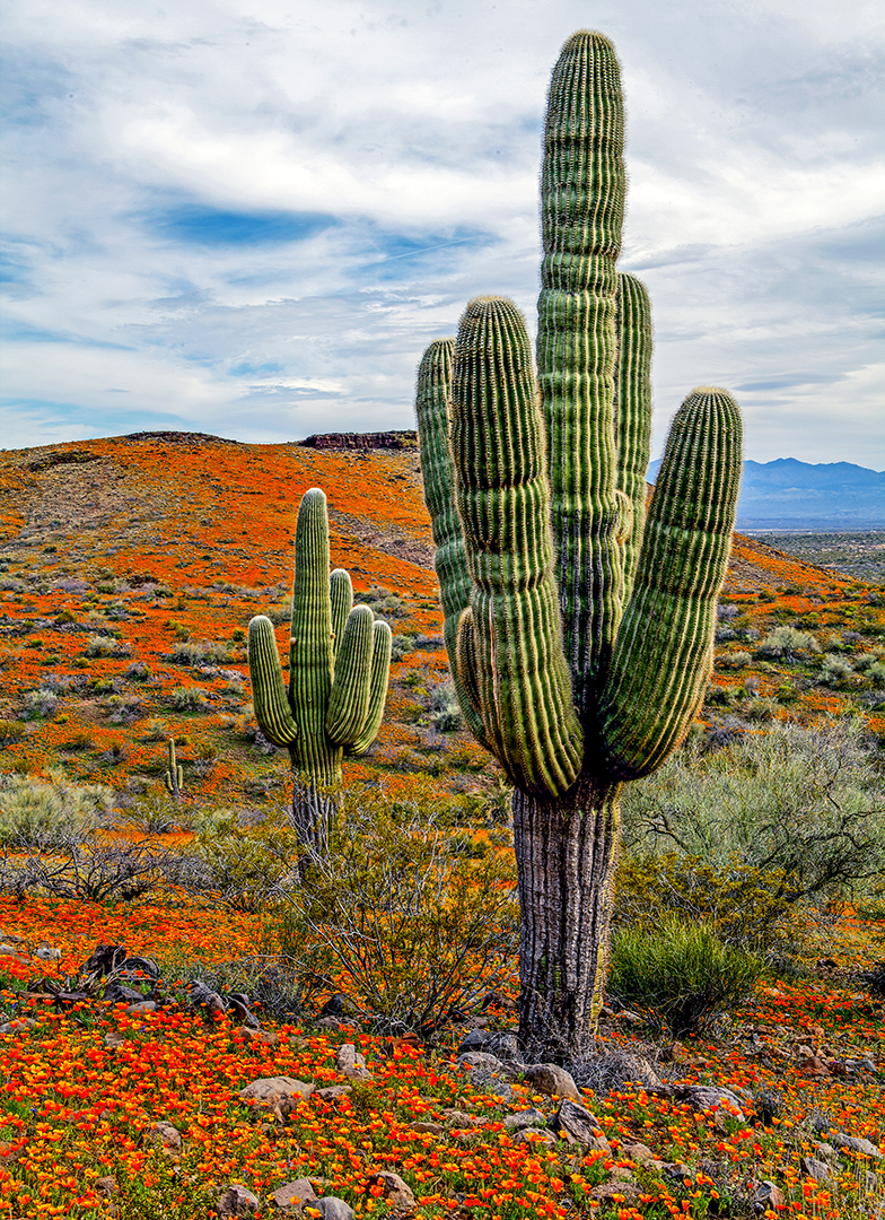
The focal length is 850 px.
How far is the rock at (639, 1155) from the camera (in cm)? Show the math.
Opposite edges: (619, 1150), (658, 1160)
Actual span: about 19.7 cm
Span in pixels = sqrt((658 - 619)^2 + (1160 - 1150)^2) = 40 px
Depth = focal length * actual span / span in pixels = 850 * 19.7 / 40 = 418.6 cm
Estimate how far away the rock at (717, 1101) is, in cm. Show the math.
Opposite edges: (686, 1098), (743, 1112)
Actual span: about 34.5 cm
Span in pixels = sqrt((743 - 686)^2 + (1112 - 1098)^2) = 59 px
Depth = focal length * actual span / span in pixels = 850 * 34.5 / 59 = 497.0 cm
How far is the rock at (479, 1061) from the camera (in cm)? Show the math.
Opposite edges: (456, 1061), (501, 1063)
Actual span: about 27.2 cm
Span in pixels = sqrt((501 - 456)^2 + (1063 - 1061)^2) = 45 px
Depth = focal length * actual span / span in pixels = 850 * 27.2 / 45 = 513.8 cm
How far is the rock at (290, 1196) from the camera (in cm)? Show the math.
Opposite edges: (269, 1198), (310, 1180)
Actual span: about 17.5 cm
Span in pixels = sqrt((310 - 269)^2 + (1198 - 1180)^2) = 45 px
Depth = focal length * actual span / span in pixels = 850 * 17.5 / 45 = 330.6 cm
